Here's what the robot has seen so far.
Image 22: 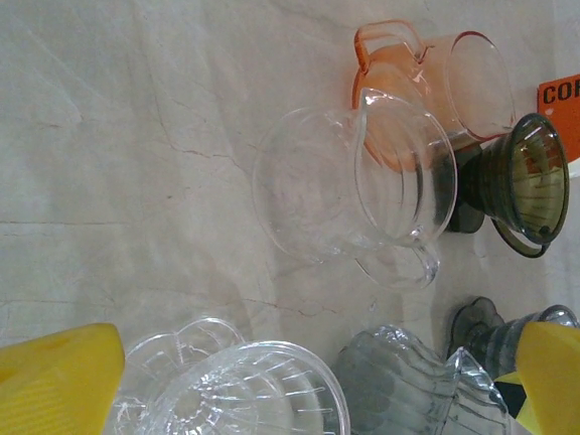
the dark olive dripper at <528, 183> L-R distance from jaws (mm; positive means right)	194
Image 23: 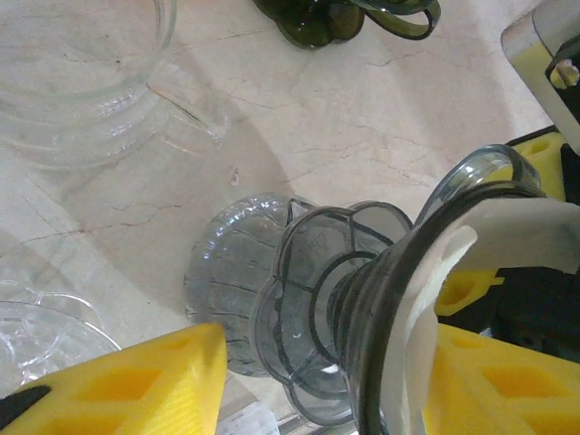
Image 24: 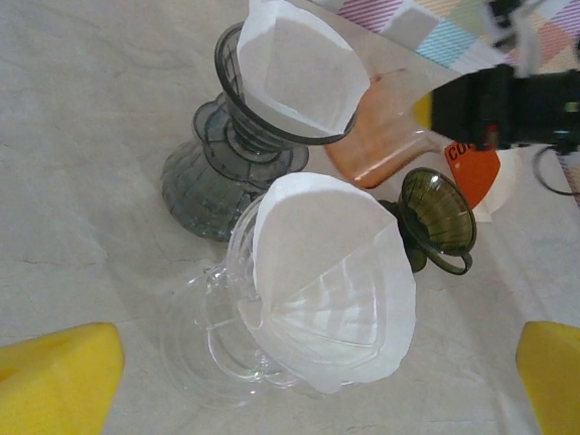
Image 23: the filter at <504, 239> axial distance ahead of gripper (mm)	23
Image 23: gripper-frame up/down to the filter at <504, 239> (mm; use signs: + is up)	14
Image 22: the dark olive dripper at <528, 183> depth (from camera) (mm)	359
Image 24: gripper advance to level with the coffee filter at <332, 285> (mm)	128
